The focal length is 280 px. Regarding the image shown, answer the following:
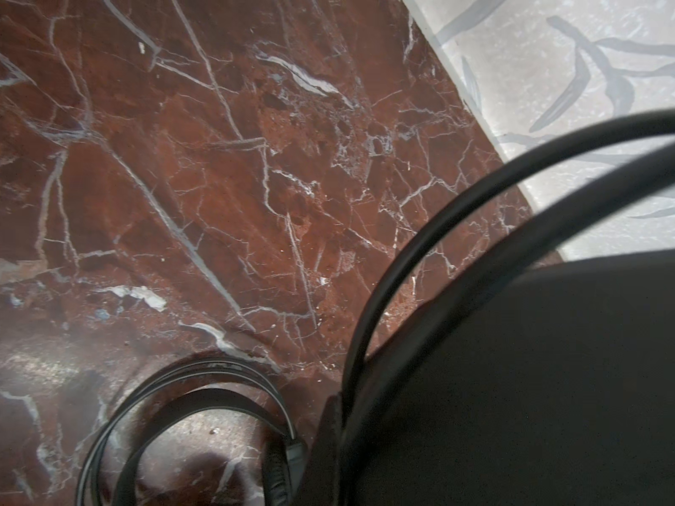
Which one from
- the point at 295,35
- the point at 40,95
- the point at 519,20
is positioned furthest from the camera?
the point at 519,20

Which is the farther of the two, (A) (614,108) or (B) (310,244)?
(A) (614,108)

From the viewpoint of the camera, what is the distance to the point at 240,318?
0.327 m

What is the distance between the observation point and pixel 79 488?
0.242 metres

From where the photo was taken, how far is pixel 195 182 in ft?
0.972

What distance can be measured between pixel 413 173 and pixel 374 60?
152mm

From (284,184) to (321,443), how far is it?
0.293 meters

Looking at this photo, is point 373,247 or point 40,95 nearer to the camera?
point 40,95

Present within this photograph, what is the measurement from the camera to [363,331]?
0.089m

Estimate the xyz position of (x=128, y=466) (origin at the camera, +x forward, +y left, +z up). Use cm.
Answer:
(25.3, 17.8, -17.2)

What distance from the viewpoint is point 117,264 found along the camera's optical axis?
0.274m

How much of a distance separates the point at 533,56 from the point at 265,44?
0.370 metres

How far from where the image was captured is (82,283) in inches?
10.39

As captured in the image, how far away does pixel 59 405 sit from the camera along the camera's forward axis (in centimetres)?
26.4

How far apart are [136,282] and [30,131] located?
0.137 meters

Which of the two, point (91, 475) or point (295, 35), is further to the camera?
point (295, 35)

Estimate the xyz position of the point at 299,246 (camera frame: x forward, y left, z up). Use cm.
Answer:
(35.2, 4.5, 0.8)

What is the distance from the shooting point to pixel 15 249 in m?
0.244

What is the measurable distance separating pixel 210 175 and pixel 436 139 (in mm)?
331

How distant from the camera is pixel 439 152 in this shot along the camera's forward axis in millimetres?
443

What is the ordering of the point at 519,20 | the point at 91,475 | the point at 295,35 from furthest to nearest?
the point at 519,20
the point at 295,35
the point at 91,475

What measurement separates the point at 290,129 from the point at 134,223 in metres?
0.184

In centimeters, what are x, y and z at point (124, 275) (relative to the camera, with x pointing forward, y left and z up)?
(27.7, 19.8, -2.0)
